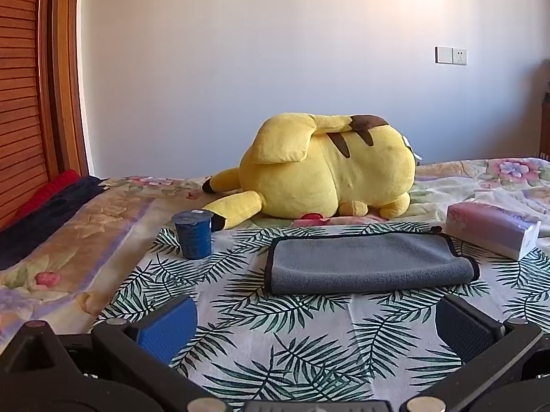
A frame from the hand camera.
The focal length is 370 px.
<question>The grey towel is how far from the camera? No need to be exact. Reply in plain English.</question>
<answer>The grey towel appears at a camera distance of 0.50 m.</answer>
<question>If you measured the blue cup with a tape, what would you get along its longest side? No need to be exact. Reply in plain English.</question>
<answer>Judging from the image, the blue cup is about 0.07 m long.</answer>
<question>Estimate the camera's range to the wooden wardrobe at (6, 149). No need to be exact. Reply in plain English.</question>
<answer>The distance between the camera and the wooden wardrobe at (6, 149) comes out to 0.56 m.</answer>
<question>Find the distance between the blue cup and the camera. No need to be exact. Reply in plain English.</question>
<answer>The distance between the camera and the blue cup comes out to 0.52 m.</answer>
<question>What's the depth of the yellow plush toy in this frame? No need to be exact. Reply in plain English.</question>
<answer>The yellow plush toy lies at roughly 0.72 m from the camera.</answer>
